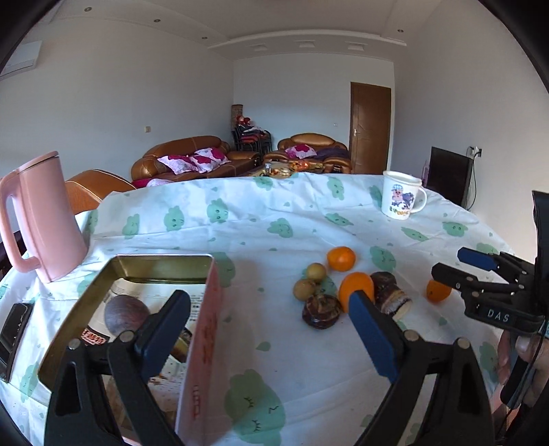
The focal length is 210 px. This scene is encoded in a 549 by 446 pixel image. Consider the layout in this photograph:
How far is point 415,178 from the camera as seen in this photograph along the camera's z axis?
407 millimetres

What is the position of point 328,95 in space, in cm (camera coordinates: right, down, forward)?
(123.4, -287.3, 352.4)

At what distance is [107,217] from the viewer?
357mm

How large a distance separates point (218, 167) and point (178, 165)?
668 millimetres

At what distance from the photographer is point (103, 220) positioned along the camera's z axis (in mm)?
353

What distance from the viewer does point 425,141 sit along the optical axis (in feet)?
7.19

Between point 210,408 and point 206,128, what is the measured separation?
4.14 m

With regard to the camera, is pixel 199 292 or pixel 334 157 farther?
pixel 334 157

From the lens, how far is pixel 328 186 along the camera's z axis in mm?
480

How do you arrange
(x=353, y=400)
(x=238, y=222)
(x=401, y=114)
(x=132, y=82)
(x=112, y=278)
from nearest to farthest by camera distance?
(x=353, y=400)
(x=112, y=278)
(x=238, y=222)
(x=132, y=82)
(x=401, y=114)

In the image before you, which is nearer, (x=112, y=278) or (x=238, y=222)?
(x=112, y=278)

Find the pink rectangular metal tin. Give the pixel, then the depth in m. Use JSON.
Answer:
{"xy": [202, 329], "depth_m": 0.148}

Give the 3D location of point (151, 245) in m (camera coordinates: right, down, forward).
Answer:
(-0.205, 0.019, 0.329)

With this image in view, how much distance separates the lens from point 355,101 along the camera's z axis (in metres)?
3.39

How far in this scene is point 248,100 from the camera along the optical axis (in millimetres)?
4041

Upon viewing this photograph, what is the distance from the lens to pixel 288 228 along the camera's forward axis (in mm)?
380

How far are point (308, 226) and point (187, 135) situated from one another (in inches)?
136.89

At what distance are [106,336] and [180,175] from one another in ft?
7.32
